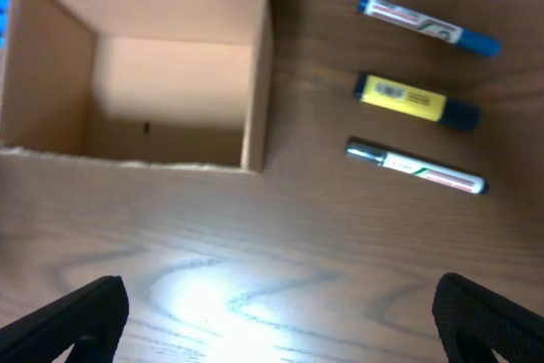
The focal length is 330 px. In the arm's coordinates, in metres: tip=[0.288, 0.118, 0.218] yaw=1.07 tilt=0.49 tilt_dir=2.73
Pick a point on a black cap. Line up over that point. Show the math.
Black cap: at (459, 116)
Going straight down, the gripper lands at: (288, 229)
Offset right in the image ≈ 0.158 m
Offset up in the image ≈ 0.108 m
Image right, in the arm's axes = (cos(yaw), sin(yaw)) = (cos(1.07), sin(1.07)) = (0.480, 0.877)
Image up, in the arm's axes = (-sin(yaw), cos(yaw)) = (-0.877, 0.480)
Move = offset right · image right + offset up · image up = 0.158 · (0.480, 0.877) + 0.108 · (-0.877, 0.480) = (-0.019, 0.190) m
New position = tip + move = (0.288, 0.118) + (-0.019, 0.190) = (0.269, 0.308) m
Length of the move = √((-0.019)² + 0.190²) = 0.191 m
Already lined up (within 0.02 m)? 0.191 ≥ 0.02, so no
